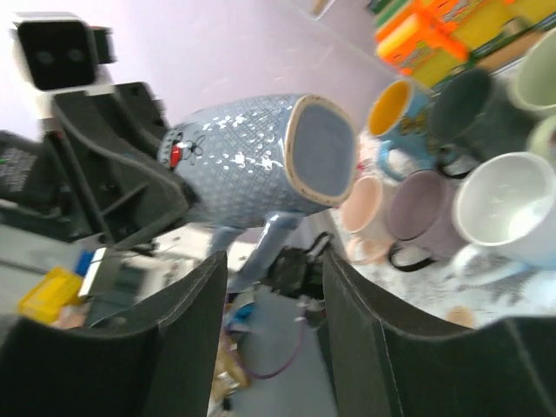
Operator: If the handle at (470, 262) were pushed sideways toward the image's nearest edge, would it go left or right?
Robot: right
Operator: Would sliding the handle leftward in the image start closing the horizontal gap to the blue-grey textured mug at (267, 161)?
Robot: yes
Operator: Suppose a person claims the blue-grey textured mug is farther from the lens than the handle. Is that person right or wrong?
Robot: wrong
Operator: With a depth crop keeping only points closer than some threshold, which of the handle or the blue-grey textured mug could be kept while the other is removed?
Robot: the blue-grey textured mug
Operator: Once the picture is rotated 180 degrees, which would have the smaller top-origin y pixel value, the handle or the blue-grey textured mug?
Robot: the handle
